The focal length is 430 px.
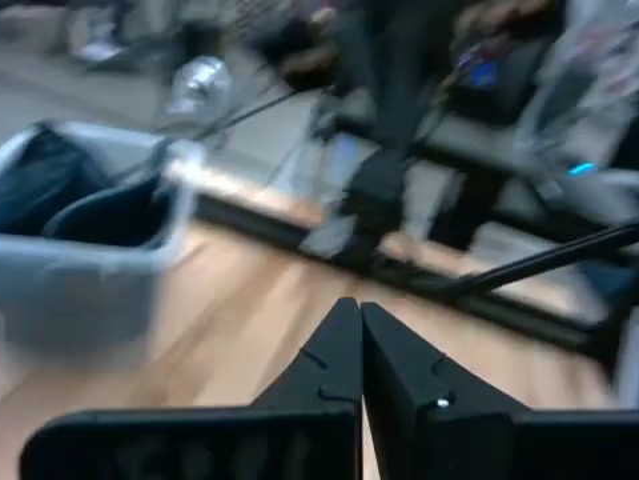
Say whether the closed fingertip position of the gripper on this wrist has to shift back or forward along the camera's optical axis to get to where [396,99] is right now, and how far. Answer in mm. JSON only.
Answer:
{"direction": "forward", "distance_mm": 174}

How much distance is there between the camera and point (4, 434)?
342 millimetres

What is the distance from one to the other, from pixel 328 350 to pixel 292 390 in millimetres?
15

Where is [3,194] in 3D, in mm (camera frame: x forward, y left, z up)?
(364, 267, 39)

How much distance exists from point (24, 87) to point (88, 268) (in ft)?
12.65

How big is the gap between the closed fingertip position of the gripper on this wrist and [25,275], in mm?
308

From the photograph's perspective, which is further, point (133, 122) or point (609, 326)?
point (133, 122)

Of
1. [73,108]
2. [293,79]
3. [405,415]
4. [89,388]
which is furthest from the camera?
[73,108]

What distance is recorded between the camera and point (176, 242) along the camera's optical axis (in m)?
0.36

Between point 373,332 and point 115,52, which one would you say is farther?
point 115,52

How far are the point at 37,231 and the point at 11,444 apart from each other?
0.17 meters

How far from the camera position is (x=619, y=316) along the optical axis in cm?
55.4

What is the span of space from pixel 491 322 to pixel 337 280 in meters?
0.23

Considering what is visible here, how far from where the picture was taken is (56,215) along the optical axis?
1.257 ft

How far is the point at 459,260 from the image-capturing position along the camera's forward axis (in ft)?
2.43

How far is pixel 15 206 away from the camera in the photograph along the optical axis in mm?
366

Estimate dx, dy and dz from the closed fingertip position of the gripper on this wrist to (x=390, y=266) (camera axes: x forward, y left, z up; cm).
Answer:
(54.7, -9.7, -2.0)

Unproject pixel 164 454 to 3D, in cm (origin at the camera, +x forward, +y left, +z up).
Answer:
(3.6, 1.3, -1.8)

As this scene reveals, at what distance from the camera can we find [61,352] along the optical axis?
37.7 cm

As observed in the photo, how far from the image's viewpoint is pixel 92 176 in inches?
16.44

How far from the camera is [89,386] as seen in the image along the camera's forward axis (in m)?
0.39

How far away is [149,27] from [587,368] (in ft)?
14.51

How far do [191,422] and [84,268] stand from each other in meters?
0.33

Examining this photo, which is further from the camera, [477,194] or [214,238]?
[477,194]

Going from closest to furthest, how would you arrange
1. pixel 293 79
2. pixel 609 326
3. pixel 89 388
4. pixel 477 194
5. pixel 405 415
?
1. pixel 405 415
2. pixel 293 79
3. pixel 89 388
4. pixel 609 326
5. pixel 477 194

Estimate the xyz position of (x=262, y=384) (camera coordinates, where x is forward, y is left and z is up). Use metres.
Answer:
(0.439, 0.058, -0.148)

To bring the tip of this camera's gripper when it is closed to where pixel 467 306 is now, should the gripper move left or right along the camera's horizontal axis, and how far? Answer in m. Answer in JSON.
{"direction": "right", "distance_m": 0.201}
